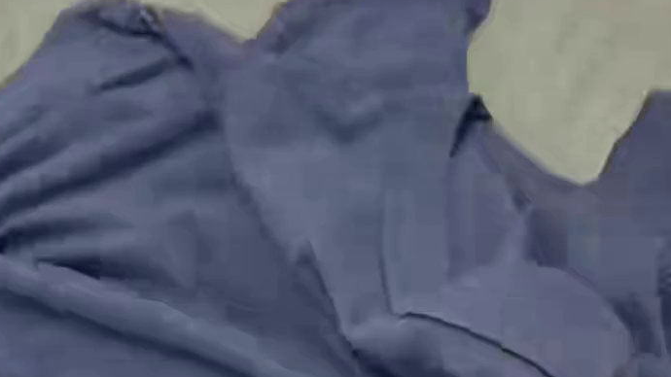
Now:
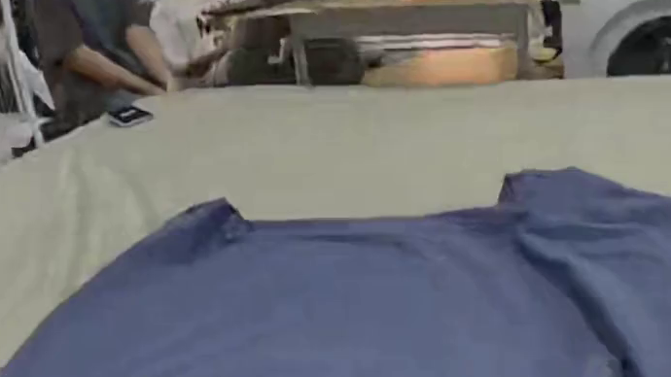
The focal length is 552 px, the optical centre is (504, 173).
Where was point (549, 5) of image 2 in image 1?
out of view
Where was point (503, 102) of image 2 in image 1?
out of view
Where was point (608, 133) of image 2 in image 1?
out of view
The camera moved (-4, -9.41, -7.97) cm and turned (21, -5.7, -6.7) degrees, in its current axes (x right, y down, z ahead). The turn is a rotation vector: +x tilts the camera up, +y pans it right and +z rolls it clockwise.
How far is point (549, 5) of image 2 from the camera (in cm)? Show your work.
In image 1: out of view, so can't triangulate
Depth: about 141.8 cm
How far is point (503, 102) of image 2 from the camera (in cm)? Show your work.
In image 1: out of view, so can't triangulate
Depth: about 100.4 cm
